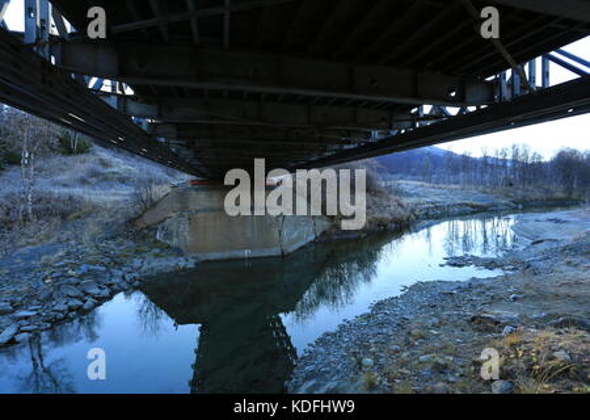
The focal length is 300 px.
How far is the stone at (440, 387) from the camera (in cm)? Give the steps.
Edges: (431, 388), (449, 388)
Real size ≈ 26.4 cm
Size in pixels = 449 - 431 = 18 px
Distance = focal length × real size / size in pixels = 300 × 26.4 / 18 = 440.0 cm
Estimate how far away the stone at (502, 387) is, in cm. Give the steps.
Edges: (490, 386), (513, 387)
Real size ≈ 30.7 cm
Size in pixels = √((513 - 490)² + (387 - 386)²) = 23 px
Distance = focal length × real size / size in pixels = 300 × 30.7 / 23 = 400.4 cm
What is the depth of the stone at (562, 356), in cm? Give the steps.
Edges: (552, 354), (570, 357)
Real size ≈ 27.0 cm
Size in pixels = √((570 - 552)² + (357 - 354)²) = 18 px
Distance = focal length × real size / size in pixels = 300 × 27.0 / 18 = 450.0 cm
